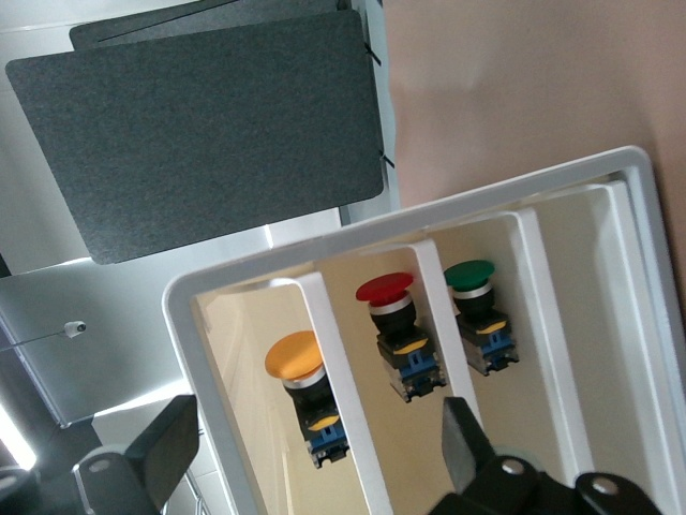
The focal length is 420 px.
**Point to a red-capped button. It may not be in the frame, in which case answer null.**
(387,288)

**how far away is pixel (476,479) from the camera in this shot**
10.1 cm

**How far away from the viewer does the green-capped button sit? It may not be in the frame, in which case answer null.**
29.8 cm

